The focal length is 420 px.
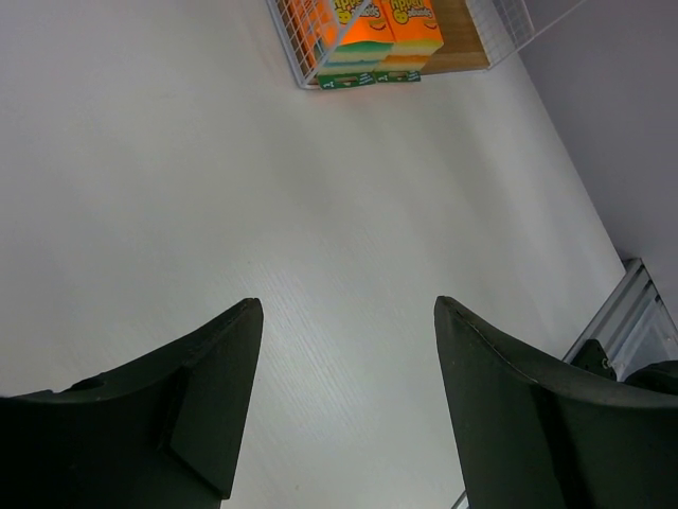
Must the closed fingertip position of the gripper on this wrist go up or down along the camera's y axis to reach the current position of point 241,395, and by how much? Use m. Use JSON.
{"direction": "down", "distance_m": 0.022}

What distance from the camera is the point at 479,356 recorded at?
0.099 meters

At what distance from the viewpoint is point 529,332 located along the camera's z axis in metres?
0.508

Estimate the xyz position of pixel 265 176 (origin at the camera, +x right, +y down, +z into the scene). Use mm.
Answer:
(-70, -70, 369)

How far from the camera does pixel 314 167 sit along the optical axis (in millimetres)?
396

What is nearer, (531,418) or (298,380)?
(531,418)

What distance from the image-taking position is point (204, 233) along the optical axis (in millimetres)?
333

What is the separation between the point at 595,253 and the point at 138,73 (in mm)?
633

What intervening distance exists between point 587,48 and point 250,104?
0.505 metres

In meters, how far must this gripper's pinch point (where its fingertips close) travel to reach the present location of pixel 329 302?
0.231

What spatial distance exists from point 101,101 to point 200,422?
0.311 m

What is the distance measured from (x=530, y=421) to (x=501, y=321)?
44.6cm

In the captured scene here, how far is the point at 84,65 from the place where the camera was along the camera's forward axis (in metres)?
0.311

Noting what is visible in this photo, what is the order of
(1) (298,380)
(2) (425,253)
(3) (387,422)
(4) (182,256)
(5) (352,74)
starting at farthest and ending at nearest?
(2) (425,253) → (5) (352,74) → (3) (387,422) → (1) (298,380) → (4) (182,256)

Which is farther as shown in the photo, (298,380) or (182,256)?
(298,380)

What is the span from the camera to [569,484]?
0.063 metres

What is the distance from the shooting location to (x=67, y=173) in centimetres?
29.2

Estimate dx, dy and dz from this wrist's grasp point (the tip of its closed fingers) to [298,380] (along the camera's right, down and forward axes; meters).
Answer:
(-0.040, 0.086, 0.200)

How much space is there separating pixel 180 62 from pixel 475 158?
34.9cm

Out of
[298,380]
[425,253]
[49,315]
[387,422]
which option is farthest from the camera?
[425,253]

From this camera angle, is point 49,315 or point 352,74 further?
point 352,74

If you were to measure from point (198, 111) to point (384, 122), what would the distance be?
0.197 metres

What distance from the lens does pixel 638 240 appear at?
0.659 metres

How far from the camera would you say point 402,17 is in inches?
16.04

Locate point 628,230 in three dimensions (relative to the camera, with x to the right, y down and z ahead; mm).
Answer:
(460, -40, 662)

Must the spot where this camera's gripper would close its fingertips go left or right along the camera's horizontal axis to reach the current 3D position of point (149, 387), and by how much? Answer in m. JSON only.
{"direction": "left", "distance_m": 0.035}

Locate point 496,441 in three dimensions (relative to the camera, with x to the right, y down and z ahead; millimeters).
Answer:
(32, 40, 88)
